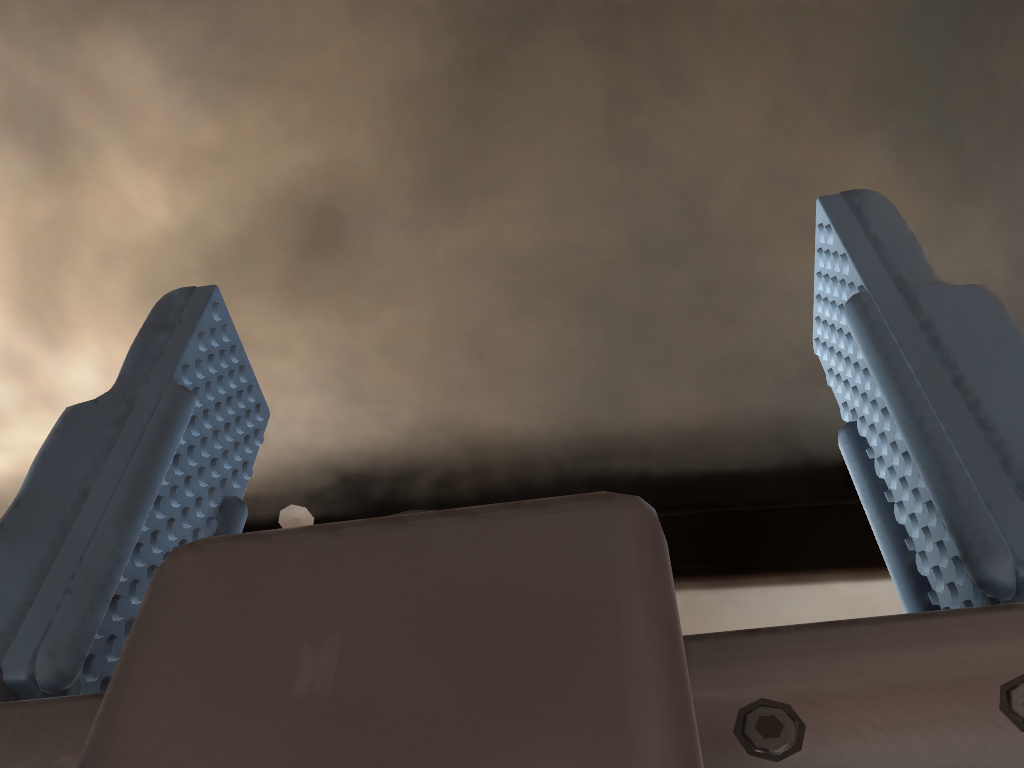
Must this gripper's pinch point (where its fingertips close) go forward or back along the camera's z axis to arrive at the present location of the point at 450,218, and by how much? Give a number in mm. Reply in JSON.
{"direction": "forward", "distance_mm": 35}

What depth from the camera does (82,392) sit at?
0.221 metres

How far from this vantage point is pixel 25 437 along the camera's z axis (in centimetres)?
22.9

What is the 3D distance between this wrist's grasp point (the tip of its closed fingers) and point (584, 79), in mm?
49

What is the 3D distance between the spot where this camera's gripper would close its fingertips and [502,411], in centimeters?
6.8

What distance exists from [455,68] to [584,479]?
10.6cm

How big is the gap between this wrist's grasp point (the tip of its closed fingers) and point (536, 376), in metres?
0.060

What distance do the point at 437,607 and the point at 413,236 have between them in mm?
151

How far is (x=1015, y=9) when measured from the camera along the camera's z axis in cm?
16.7

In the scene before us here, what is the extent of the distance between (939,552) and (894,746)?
0.047 m

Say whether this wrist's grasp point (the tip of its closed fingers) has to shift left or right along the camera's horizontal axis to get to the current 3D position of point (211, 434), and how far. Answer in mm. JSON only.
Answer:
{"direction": "left", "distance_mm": 47}

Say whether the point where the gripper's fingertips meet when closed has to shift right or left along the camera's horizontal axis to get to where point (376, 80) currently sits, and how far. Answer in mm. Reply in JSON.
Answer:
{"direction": "left", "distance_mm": 26}

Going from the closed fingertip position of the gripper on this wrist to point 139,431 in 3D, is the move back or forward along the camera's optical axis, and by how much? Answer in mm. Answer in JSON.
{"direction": "back", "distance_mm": 33}

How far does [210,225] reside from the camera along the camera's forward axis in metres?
0.194

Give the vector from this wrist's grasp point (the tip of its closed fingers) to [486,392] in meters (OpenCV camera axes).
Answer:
(-0.007, 0.014, 0.062)

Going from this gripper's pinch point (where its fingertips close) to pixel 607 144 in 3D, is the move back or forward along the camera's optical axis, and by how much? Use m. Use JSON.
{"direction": "forward", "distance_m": 0.025}

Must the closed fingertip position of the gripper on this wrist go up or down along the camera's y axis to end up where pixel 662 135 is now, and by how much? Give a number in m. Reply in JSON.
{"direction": "up", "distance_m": 0.036}

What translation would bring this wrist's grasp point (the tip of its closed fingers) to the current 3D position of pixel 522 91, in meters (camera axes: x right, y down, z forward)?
(0.001, -0.042, 0.019)

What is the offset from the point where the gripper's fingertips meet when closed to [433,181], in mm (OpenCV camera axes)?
(-17, -28, 30)

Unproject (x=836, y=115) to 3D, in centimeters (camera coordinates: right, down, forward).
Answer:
(6.1, -5.0, 17.9)
